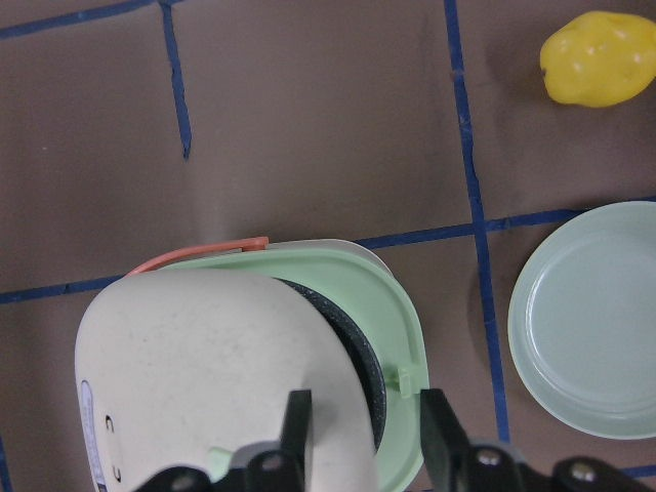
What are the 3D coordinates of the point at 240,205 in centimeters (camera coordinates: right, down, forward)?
(-8.4, -3.4, 42.5)

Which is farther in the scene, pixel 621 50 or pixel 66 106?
pixel 66 106

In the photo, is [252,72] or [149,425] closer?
[149,425]

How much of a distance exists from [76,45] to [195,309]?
36.5 centimetres

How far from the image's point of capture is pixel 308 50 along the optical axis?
1.345 feet

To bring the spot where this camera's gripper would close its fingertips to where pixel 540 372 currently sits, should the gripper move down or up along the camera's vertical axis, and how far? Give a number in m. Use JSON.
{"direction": "down", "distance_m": 0.050}

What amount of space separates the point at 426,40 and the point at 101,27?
0.288m

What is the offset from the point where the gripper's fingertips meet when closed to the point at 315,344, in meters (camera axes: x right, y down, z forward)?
(-0.018, -0.024, 0.008)

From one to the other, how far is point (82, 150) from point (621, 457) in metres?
0.557

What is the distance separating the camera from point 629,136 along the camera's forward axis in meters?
0.394

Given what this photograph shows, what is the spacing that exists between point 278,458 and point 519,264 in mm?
346

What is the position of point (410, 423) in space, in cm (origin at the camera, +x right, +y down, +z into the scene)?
(4.0, 9.5, 24.8)

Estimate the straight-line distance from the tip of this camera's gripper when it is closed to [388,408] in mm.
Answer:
91

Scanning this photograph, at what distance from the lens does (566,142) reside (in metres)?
0.399

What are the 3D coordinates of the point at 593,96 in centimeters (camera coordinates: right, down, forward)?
(19.8, -11.1, 36.0)

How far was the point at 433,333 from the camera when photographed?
0.421 meters

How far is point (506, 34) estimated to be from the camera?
396mm

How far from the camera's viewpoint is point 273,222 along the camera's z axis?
0.424 meters

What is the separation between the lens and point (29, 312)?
1.469 ft

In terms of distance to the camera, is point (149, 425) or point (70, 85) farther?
point (70, 85)

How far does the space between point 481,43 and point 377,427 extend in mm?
325

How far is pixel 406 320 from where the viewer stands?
25.2 cm

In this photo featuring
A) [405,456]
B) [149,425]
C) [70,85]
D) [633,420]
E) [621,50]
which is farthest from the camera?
[70,85]

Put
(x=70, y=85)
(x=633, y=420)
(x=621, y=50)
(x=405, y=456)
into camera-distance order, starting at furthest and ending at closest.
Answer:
(x=70, y=85) > (x=633, y=420) > (x=621, y=50) > (x=405, y=456)

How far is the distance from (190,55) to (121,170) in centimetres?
12.0

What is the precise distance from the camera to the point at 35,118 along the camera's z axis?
17.05 inches

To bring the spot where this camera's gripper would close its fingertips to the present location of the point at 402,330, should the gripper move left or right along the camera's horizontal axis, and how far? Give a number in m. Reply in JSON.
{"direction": "right", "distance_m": 0.025}
